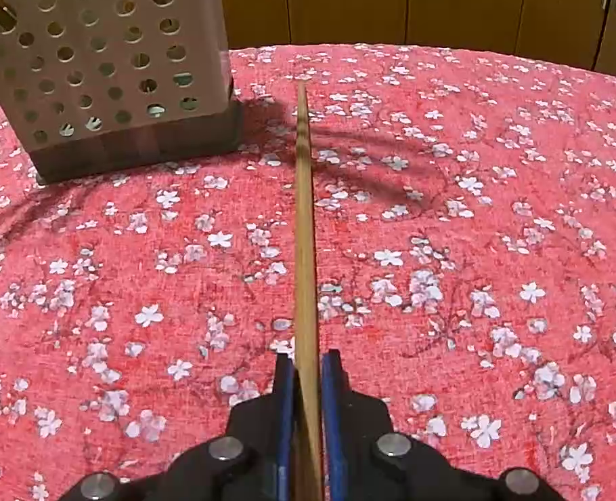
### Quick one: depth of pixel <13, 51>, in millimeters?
149 millimeters

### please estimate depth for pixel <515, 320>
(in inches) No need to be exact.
5 inches

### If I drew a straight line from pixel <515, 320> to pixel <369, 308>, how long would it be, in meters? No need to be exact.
0.05 meters

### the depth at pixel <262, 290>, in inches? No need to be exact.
6 inches

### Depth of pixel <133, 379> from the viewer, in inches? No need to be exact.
5 inches

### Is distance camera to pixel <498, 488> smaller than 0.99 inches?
no

